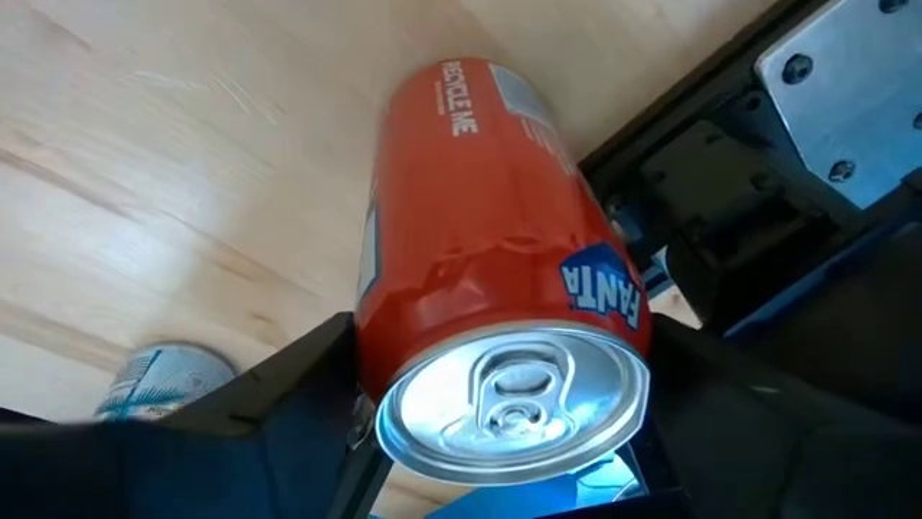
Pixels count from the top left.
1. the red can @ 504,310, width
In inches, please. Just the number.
2.2
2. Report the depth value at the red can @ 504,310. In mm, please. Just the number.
79
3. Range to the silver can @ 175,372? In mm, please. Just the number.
219
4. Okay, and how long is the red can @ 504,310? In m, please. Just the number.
0.121
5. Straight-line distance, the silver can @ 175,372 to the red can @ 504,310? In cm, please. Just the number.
20.5
